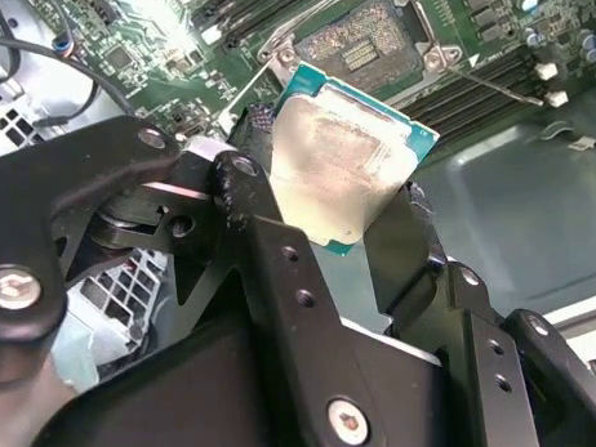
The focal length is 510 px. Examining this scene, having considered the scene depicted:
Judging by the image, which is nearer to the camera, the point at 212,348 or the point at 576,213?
the point at 212,348

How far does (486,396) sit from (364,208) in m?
0.080

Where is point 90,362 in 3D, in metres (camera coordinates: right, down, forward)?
(-0.136, 0.092, 0.338)

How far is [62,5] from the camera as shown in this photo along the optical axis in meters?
0.278

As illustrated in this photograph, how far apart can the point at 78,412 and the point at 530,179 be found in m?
0.281

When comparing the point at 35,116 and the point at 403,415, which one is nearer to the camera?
the point at 403,415

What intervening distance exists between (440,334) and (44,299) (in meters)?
0.074

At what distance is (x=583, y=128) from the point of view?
289 millimetres

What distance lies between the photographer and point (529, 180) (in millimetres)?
287

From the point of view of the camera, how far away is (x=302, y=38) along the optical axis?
0.938 feet

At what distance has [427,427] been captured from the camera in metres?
0.078

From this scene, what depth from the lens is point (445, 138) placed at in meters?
0.322

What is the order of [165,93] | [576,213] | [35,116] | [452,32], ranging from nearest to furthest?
[576,213], [452,32], [165,93], [35,116]

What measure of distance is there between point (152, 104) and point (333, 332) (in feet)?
0.894

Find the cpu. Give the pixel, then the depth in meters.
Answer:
(339, 160), 0.144 meters

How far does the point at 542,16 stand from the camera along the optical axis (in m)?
0.278

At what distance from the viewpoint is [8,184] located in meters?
0.074

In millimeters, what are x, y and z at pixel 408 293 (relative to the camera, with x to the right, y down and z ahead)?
(28, 17, 129)
